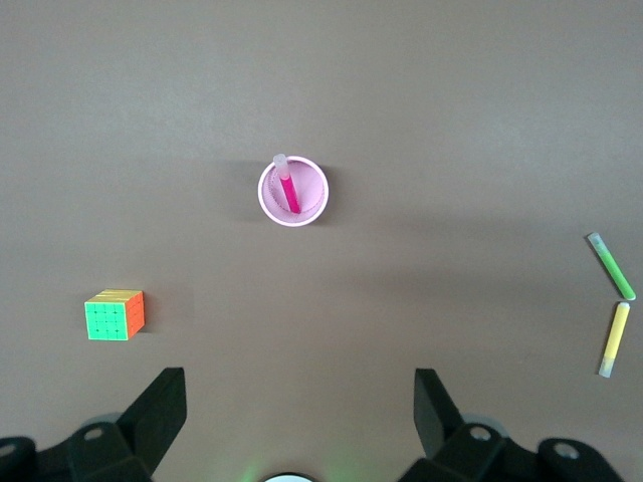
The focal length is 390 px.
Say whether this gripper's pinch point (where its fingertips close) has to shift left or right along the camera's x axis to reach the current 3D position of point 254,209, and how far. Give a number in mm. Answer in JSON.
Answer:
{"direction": "left", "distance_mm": 97}

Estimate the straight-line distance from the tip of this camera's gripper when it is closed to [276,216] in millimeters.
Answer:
372

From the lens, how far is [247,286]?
62.3cm

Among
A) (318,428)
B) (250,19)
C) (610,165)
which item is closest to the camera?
(250,19)

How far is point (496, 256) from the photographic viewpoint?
62.0 cm

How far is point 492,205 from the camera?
1.979 feet

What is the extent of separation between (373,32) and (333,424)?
0.629 m

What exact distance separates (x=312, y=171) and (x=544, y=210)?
1.202ft

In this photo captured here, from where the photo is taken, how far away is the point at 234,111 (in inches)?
22.37

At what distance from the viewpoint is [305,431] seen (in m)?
0.679

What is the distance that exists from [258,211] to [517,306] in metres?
0.448

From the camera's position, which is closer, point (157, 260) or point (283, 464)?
point (157, 260)

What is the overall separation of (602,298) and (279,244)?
1.764ft

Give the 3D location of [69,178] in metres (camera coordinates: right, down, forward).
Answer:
(-0.385, -0.101, 0.583)

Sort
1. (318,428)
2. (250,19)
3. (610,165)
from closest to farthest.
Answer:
(250,19)
(610,165)
(318,428)

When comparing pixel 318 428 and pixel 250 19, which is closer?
pixel 250 19

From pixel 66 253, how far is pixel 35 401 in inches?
10.76

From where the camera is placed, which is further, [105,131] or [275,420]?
[275,420]

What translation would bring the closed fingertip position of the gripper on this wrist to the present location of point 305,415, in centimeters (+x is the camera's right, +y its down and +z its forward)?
(-2.2, 23.2, 50.8)

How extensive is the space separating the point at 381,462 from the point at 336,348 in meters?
0.237

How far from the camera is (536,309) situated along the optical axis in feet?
2.099

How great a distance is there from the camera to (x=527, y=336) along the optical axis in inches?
25.58

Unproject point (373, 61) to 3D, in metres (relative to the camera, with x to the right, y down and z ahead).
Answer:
(0.070, -0.264, 0.556)

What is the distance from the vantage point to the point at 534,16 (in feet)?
1.790

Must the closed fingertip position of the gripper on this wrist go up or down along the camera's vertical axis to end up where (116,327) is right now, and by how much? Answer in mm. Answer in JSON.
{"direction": "down", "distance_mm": 60}

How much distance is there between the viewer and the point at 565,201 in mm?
604

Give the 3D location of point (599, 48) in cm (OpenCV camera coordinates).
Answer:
(39.6, -28.3, 55.6)
